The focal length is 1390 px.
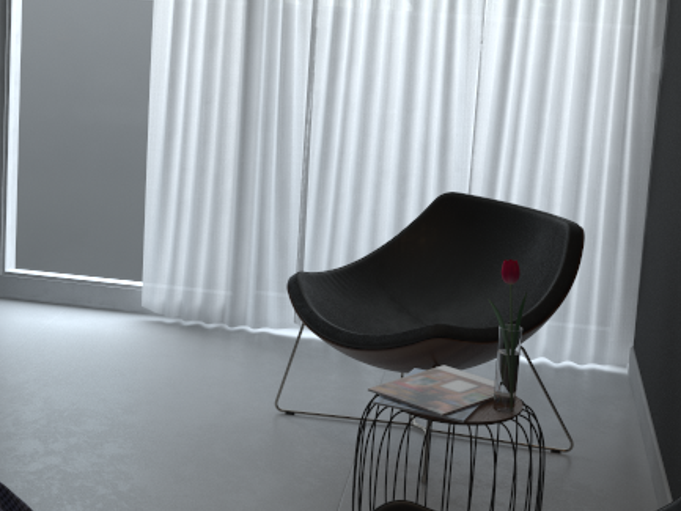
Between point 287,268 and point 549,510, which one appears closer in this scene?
point 549,510

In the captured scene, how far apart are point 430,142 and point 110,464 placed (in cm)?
182

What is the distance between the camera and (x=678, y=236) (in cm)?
409

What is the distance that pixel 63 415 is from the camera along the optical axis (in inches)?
169

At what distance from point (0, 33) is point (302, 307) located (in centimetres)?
190

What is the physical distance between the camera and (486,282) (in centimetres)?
452

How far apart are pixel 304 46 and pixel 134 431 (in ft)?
5.39

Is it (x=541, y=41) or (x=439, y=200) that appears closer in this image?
(x=439, y=200)

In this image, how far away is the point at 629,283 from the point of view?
16.8ft

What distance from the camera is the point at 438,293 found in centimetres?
456

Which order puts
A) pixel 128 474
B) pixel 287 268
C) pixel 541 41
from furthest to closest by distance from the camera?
pixel 287 268, pixel 541 41, pixel 128 474

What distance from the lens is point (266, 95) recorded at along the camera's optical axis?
5130mm

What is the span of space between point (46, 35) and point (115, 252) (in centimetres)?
90

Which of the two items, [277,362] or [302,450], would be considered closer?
[302,450]

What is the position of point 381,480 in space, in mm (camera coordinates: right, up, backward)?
(112, -633, -4000)

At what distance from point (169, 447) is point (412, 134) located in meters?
1.62

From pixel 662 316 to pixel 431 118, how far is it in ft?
3.96

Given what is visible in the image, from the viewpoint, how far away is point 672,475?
150 inches

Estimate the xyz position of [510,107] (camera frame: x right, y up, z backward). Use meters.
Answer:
(0.61, 0.54, -5.07)

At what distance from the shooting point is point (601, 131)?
5002mm

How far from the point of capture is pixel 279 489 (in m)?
3.87

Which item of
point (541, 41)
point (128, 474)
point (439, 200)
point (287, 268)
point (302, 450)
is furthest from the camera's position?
point (287, 268)

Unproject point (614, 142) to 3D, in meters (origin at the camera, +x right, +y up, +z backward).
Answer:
(0.97, 0.41, -5.02)
